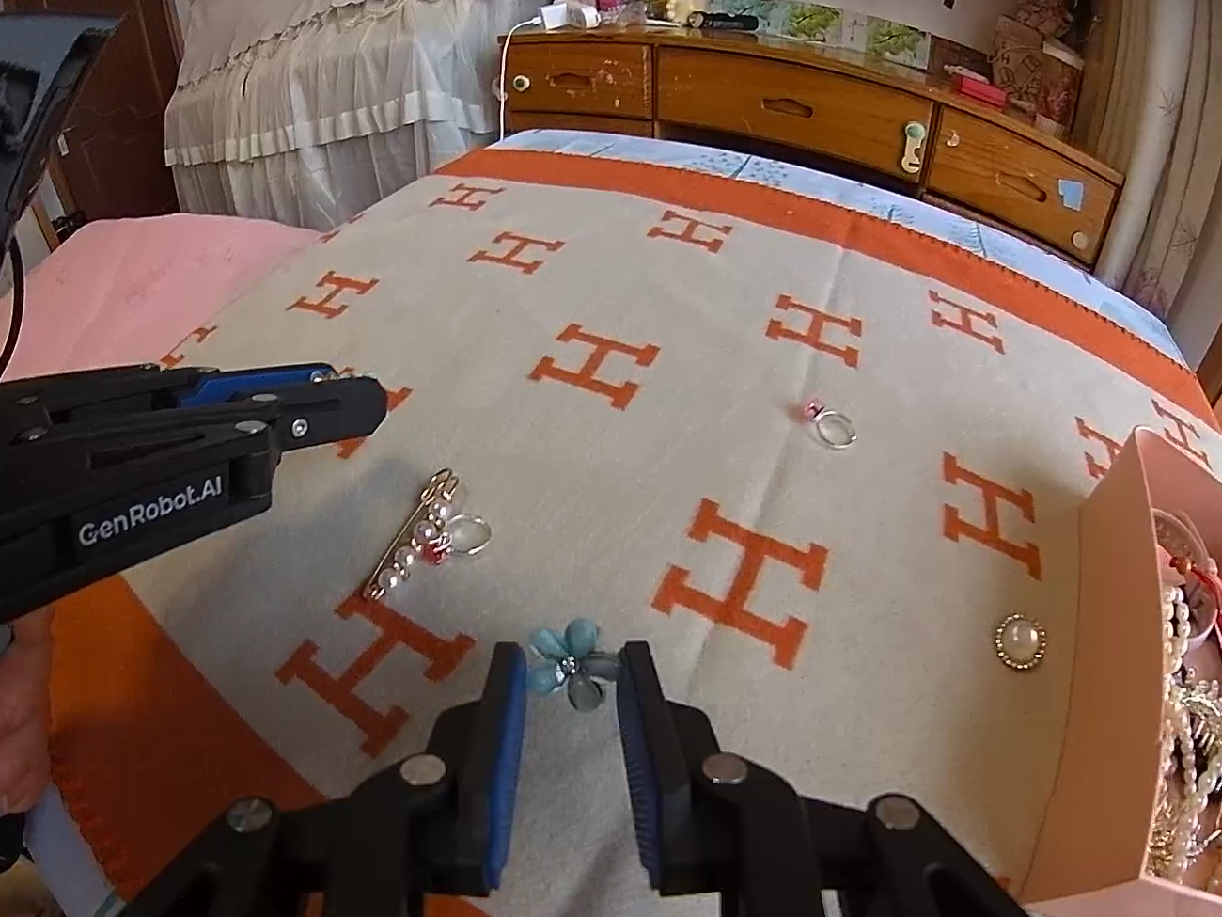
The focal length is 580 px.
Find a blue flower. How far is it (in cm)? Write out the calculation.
Pixel: (570, 665)
Edge pixels: (561, 687), (588, 619)
Size in the image = √((588 - 561)² + (687 - 619)²) = 73 px
Real size ≈ 1.6 cm
Depth = focal length · real size / size in the image = 580 · 1.6 / 73 = 12.7 cm
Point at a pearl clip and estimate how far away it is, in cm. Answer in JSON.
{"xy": [434, 533], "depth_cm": 18.2}
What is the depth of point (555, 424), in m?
0.21
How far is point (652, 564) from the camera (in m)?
0.17
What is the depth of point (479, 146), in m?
1.11
